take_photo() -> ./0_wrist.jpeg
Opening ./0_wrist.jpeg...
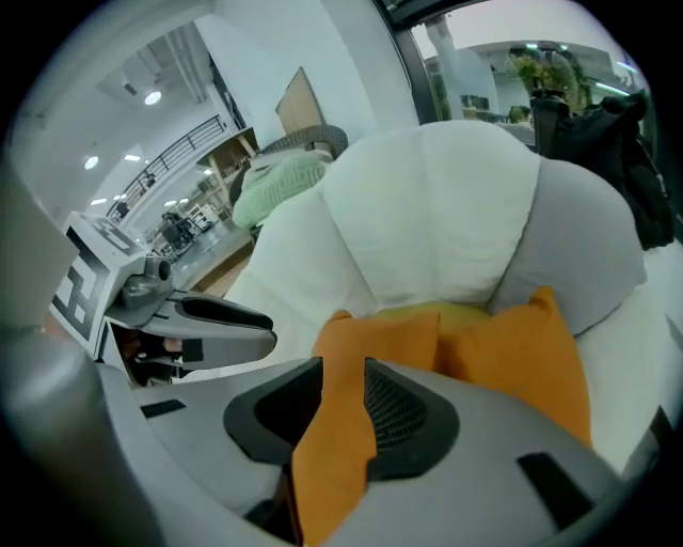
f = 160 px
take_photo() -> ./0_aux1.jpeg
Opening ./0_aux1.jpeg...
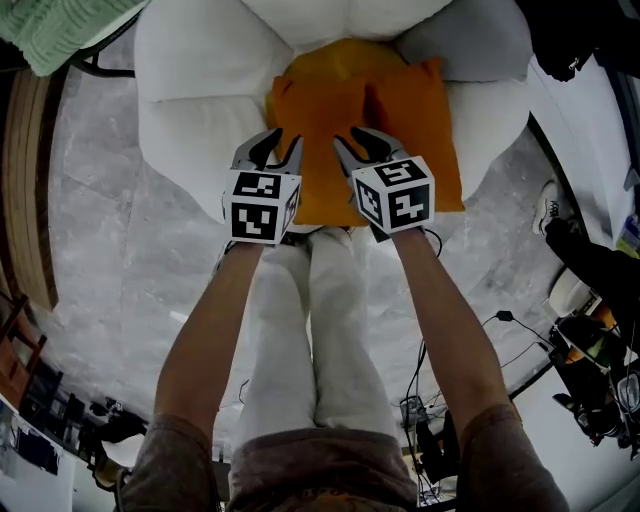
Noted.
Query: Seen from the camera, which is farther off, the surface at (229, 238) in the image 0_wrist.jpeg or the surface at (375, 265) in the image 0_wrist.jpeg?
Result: the surface at (229, 238) in the image 0_wrist.jpeg
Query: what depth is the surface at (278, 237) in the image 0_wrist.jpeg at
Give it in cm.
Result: about 34.7cm
